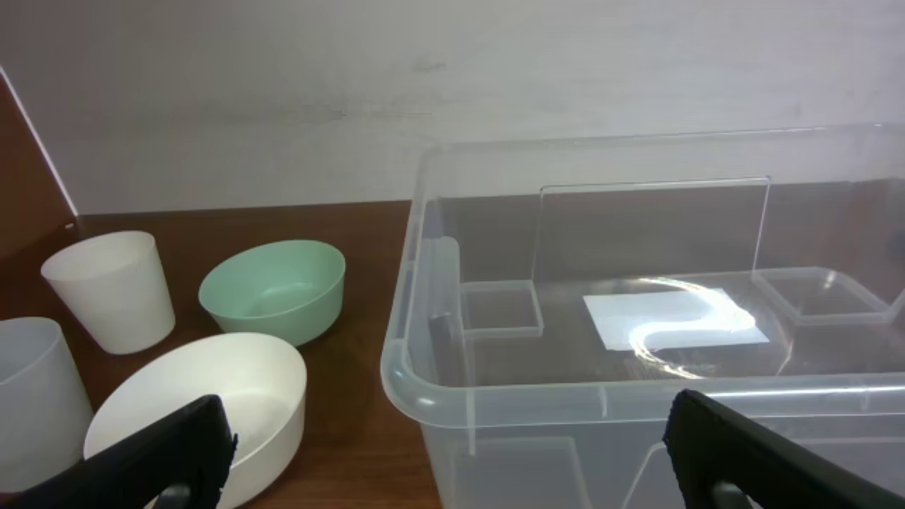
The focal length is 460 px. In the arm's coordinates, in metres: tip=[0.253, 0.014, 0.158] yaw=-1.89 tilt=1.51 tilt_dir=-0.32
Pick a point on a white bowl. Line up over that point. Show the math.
White bowl: pixel (243, 366)
Where the gripper would land: below the picture
Error right in the picture ~ -0.152 m
Error up in the picture ~ 0.170 m
Picture right, in the arm's axes = (cos(yaw), sin(yaw)) = (cos(-1.89), sin(-1.89)) = (-0.314, -0.949)
Picture up, in the arm's axes = (-sin(yaw), cos(yaw)) = (0.949, -0.314)
Move = error right * picture right + error up * picture up = -0.152 * (-0.314, -0.949) + 0.170 * (0.949, -0.314) = (0.209, 0.091) m
Target = tip + move = (0.253, 0.014) + (0.209, 0.091) = (0.462, 0.105) m
Distance to move = sqrt(0.209**2 + 0.091**2) = 0.228 m
Lined up before moving (within 0.02 m)? 0.228 >= 0.02, so no
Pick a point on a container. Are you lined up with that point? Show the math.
Container: pixel (601, 294)
Where the gripper would land: below the picture
Error right in the picture ~ 0.124 m
Error up in the picture ~ 0.275 m
Picture right, in the arm's axes = (cos(yaw), sin(yaw)) = (cos(-1.89), sin(-1.89)) = (-0.314, -0.949)
Picture up, in the arm's axes = (-sin(yaw), cos(yaw)) = (0.949, -0.314)
Move = error right * picture right + error up * picture up = 0.124 * (-0.314, -0.949) + 0.275 * (0.949, -0.314) = (0.222, -0.204) m
Target = tip + move = (0.253, 0.014) + (0.222, -0.204) = (0.475, -0.190) m
Distance to move = sqrt(0.222**2 + (-0.204)**2) = 0.301 m
Lined up (within 0.02 m)? 0.301 >= 0.02, so no
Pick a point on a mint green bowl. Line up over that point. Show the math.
Mint green bowl: pixel (272, 291)
Where the gripper would land: below the picture
Error right in the picture ~ -0.180 m
Error up in the picture ~ 0.291 m
Picture right, in the arm's axes = (cos(yaw), sin(yaw)) = (cos(-1.89), sin(-1.89)) = (-0.314, -0.949)
Picture up, in the arm's axes = (-sin(yaw), cos(yaw)) = (0.949, -0.314)
Move = error right * picture right + error up * picture up = -0.180 * (-0.314, -0.949) + 0.291 * (0.949, -0.314) = (0.333, 0.079) m
Target = tip + move = (0.253, 0.014) + (0.333, 0.079) = (0.586, 0.093) m
Distance to move = sqrt(0.333**2 + 0.079**2) = 0.342 m
Lined up before moving (within 0.02 m)? 0.342 >= 0.02, so no
